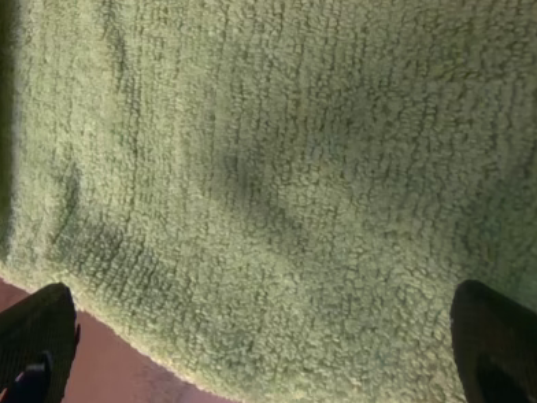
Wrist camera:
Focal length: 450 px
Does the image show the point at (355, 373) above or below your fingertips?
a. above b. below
b. below

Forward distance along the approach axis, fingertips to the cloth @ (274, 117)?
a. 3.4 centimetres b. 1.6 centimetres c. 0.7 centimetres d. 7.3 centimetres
a. 3.4 centimetres

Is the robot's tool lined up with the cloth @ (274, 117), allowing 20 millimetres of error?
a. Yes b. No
b. No

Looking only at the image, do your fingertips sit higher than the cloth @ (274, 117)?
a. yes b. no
b. no

